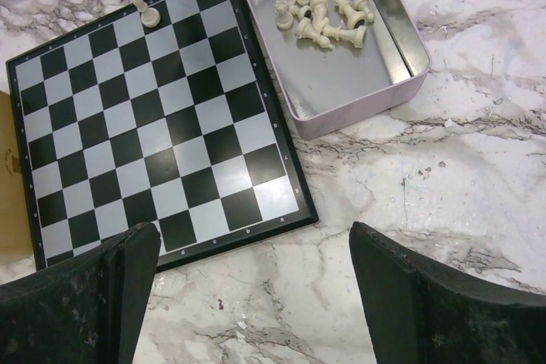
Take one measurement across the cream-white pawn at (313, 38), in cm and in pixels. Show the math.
Real span ≈ 3.1 cm
Edges: (299, 24), (322, 47)
Apparent span = √((322 − 299)² + (47 − 24)²) = 33 px
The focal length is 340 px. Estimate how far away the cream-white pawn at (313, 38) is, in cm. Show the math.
Distance = focal length × real span / apparent span = 340 × 3.1 / 33 = 31.9 cm
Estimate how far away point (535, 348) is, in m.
0.051
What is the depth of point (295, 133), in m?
0.318
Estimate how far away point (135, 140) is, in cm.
33.2
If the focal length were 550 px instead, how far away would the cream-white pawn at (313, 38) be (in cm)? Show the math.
Distance = focal length × real span / apparent span = 550 × 3.1 / 33 = 51.7 cm
